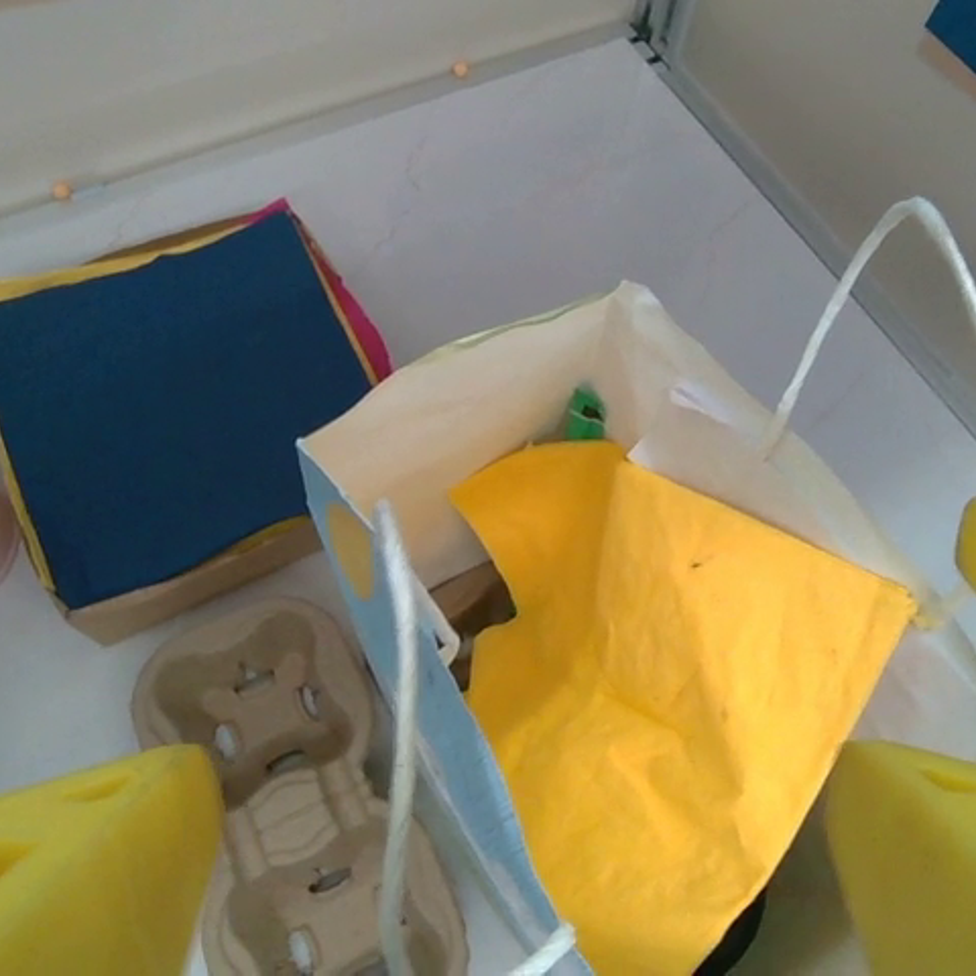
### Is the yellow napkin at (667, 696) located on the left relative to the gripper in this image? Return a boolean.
False

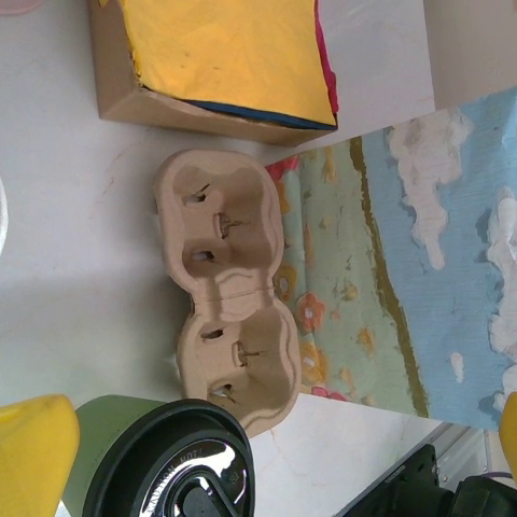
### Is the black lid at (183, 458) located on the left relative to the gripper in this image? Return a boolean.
True

